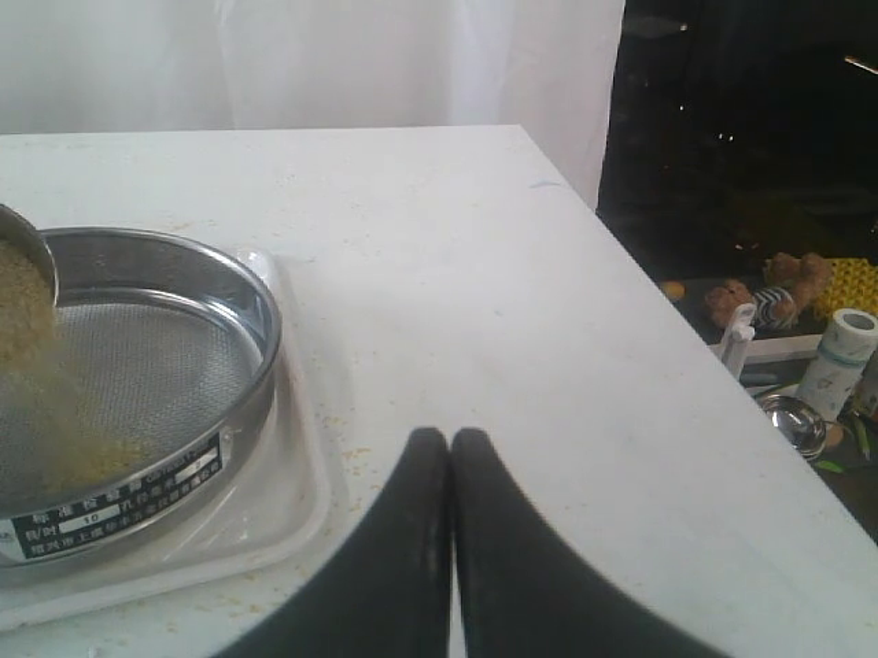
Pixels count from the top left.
1. would moving the white tray @ (295,480) left put more distance between it and the gripper?
yes
2. Quick one: is the gripper right or left of the sieve @ (248,344) in the frame?
right
3. Regarding the picture, is the sieve @ (248,344) down or up from the white tray @ (295,480)?
up
